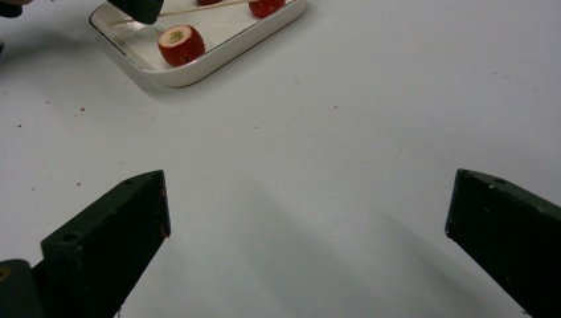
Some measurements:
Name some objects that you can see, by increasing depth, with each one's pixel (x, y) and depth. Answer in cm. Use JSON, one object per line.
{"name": "red cored fruit", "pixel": [179, 45], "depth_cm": 18.8}
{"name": "white rectangular tray", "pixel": [229, 31], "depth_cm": 22.5}

